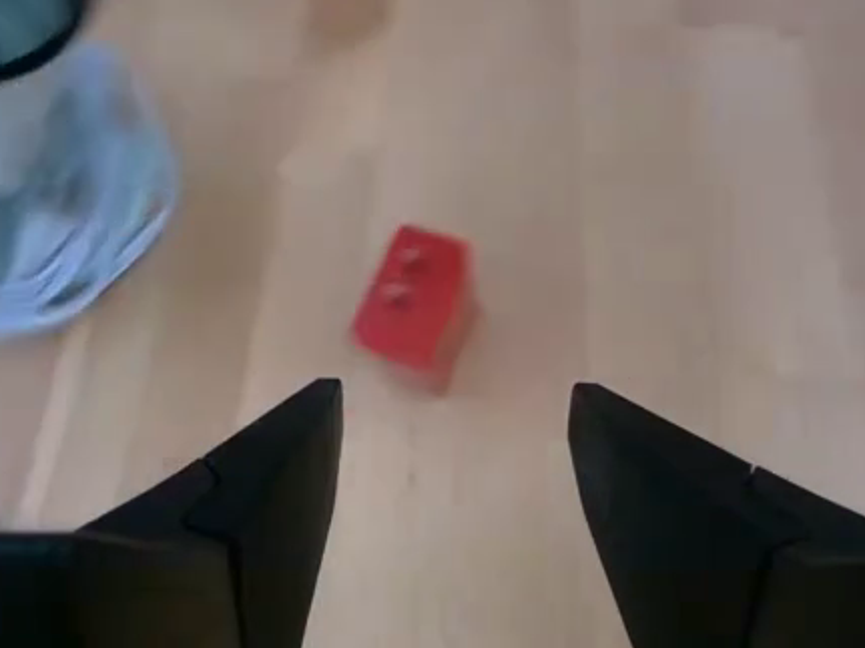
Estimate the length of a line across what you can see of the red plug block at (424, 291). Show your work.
Actual size ≈ 4.7 cm
Opposite edges: (395, 367), (446, 238)
Size in pixels = √((446 − 395)² + (367 − 238)²) = 139 px
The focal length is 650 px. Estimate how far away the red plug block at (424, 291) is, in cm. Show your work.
Depth = focal length × actual size / size in pixels = 650 × 4.7 / 139 = 22.0 cm
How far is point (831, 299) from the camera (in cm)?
24.2
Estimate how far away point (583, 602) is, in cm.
22.2
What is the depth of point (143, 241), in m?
0.305
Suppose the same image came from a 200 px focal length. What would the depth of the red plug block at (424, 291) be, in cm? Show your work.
Depth = focal length × actual size / size in pixels = 200 × 4.7 / 139 = 6.8 cm
